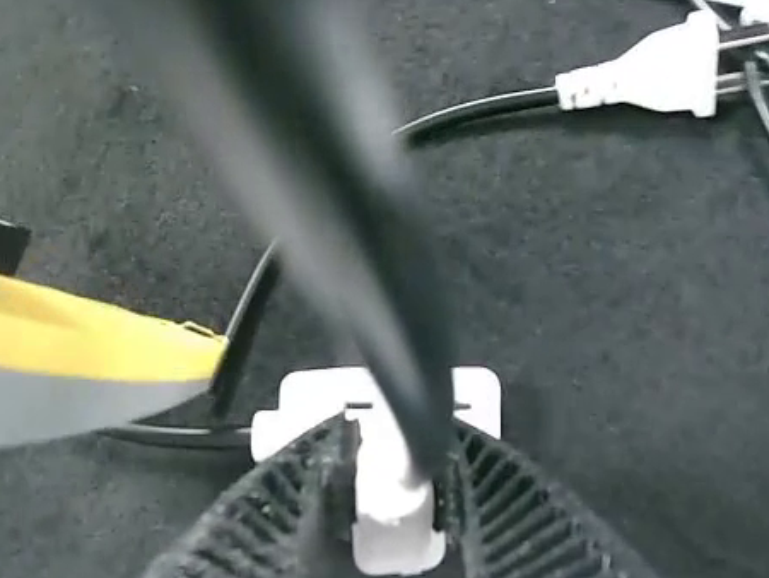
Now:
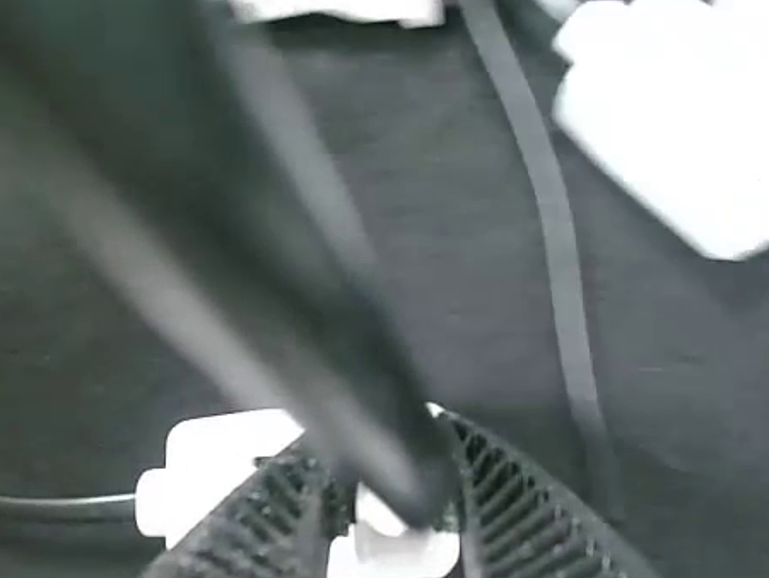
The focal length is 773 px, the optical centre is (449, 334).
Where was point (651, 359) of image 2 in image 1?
out of view
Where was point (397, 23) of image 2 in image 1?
[689, 113]
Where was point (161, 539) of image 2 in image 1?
hidden
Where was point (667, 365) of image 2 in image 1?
out of view
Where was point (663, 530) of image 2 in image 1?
out of view
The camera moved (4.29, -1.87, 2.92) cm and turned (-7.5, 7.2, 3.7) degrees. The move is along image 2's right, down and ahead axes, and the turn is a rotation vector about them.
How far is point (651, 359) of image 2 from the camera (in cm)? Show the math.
Same point in image 1: out of view, so can't triangulate
Estimated depth ≈ 16.2 cm
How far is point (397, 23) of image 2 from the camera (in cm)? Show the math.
Same point in image 1: (689, 113)
Lens distortion: small
Corrected for the turn = (689, 113) rotated by (7.5, -7.2, -3.7) degrees = (577, -5)
Parallax in x = 577 - 397 = 180 px
Pixels from centre = 577 - 449 = 128 px
Depth = (focal length × move right - pixels from centre × move ahead) / parallax = (773 × 4.29 - 128 × 2.92) / 180 = (3316.17 - 373.76) / 180 = 2942.41 / 180 = 16.3 cm
